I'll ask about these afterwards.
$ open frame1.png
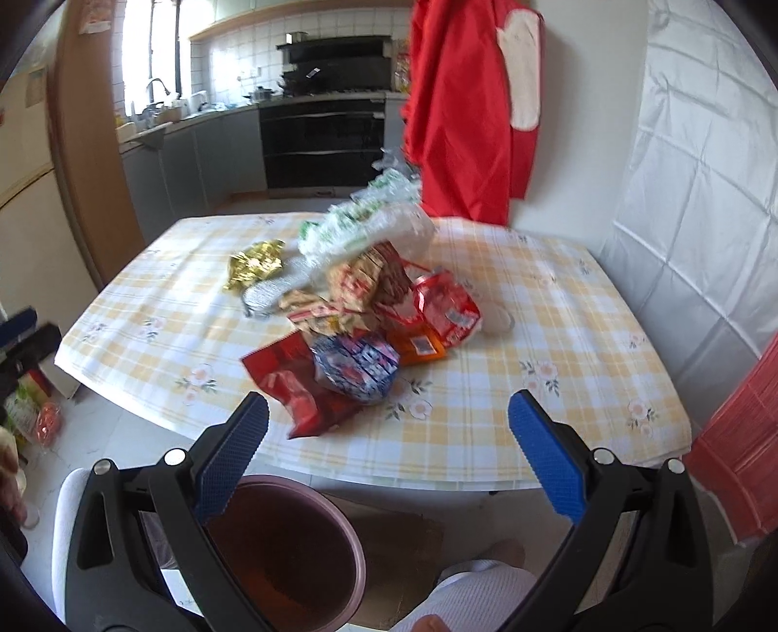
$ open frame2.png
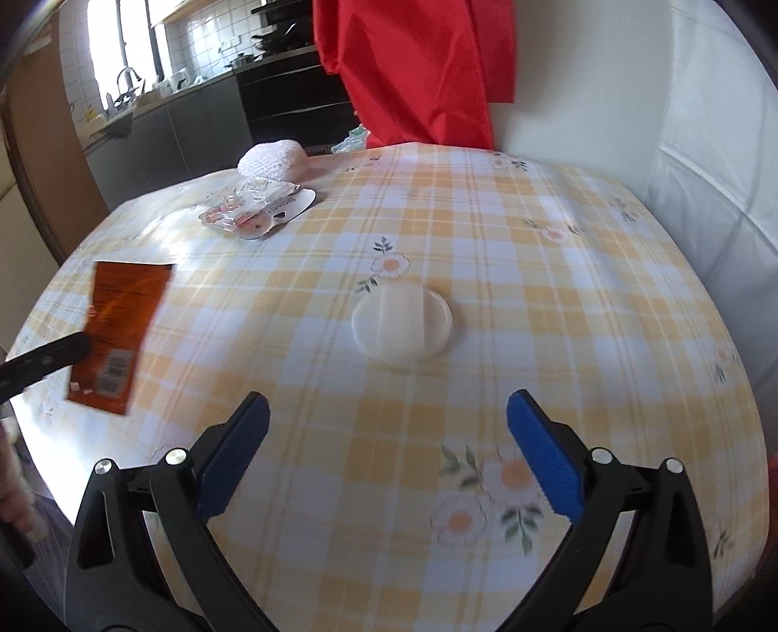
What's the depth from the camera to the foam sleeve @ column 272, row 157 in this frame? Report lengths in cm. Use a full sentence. The z-distance from the camera to the foam sleeve @ column 272, row 157 is 36.0 cm.
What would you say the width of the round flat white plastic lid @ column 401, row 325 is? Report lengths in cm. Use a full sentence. The width across the round flat white plastic lid @ column 401, row 325 works out to 6.9 cm.
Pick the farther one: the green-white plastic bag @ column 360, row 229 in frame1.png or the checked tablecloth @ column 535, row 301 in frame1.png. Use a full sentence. Of the green-white plastic bag @ column 360, row 229 in frame1.png and the checked tablecloth @ column 535, row 301 in frame1.png, the one with the larger depth is the checked tablecloth.
